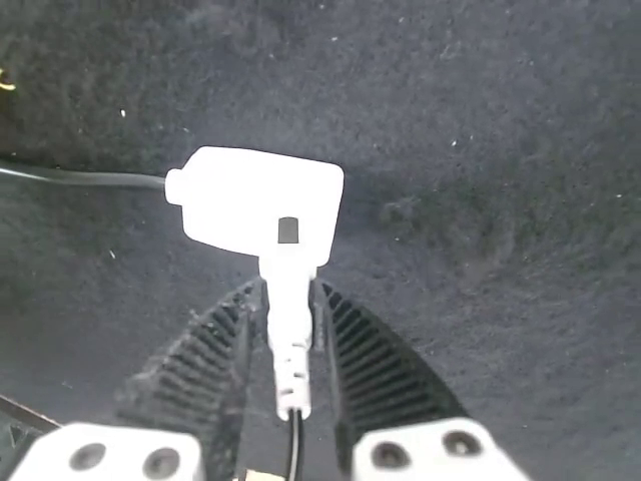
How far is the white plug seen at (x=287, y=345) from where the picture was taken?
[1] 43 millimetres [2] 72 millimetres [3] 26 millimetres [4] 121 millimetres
[4]
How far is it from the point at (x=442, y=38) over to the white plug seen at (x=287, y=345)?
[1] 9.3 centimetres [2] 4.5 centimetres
[1]
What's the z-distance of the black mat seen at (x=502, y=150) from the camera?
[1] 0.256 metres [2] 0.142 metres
[2]
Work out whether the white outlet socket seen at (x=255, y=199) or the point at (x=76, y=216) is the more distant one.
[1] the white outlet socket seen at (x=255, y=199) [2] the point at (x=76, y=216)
[2]
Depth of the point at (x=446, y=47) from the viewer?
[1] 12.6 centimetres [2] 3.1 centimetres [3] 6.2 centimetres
[1]
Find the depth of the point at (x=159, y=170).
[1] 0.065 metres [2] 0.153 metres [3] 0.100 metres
[2]
